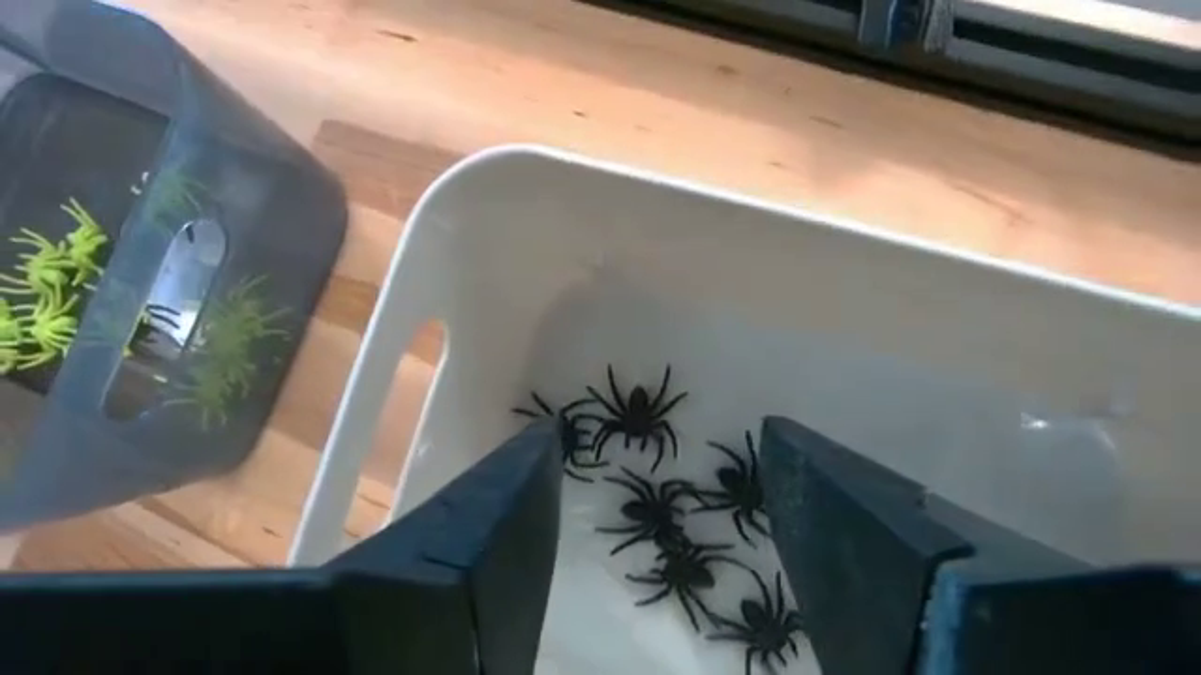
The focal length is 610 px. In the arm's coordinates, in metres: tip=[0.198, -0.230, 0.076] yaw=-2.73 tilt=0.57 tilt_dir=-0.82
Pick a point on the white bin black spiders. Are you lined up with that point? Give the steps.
White bin black spiders: pixel (638, 413)
Where the gripper would land: (700, 441)
Gap right in the image ≈ -0.019 m
Gap up in the image ≈ 0.008 m
Image right, in the arm's axes = (cos(yaw), sin(yaw)) = (cos(-2.73), sin(-2.73)) = (-0.916, -0.400)
Image up, in the arm's axes = (-sin(yaw), cos(yaw)) = (0.400, -0.916)
Move = gap right × image right + gap up × image up = -0.019 × (-0.916, -0.400) + 0.008 × (0.400, -0.916) = (0.021, 0.000) m
Target = tip + move = (0.198, -0.230) + (0.021, 0.000) = (0.219, -0.230) m
Distance to move = √(0.021² + 0.000²) = 0.021 m
Lined up (within 0.02 m)? 0.021 ≥ 0.02, so no
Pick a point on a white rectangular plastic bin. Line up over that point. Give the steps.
White rectangular plastic bin: pixel (468, 244)
Where the gripper would land: (700, 441)
Gap right in the image ≈ -0.049 m
Gap up in the image ≈ 0.045 m
Image right, in the arm's axes = (cos(yaw), sin(yaw)) = (cos(-2.73), sin(-2.73)) = (-0.916, -0.400)
Image up, in the arm's axes = (-sin(yaw), cos(yaw)) = (0.400, -0.916)
Move = gap right × image right + gap up × image up = -0.049 × (-0.916, -0.400) + 0.045 × (0.400, -0.916) = (0.063, -0.022) m
Target = tip + move = (0.198, -0.230) + (0.063, -0.022) = (0.261, -0.252) m
Distance to move = √(0.063² + (-0.022)²) = 0.067 m
Already lined up (within 0.02 m)? 0.067 ≥ 0.02, so no
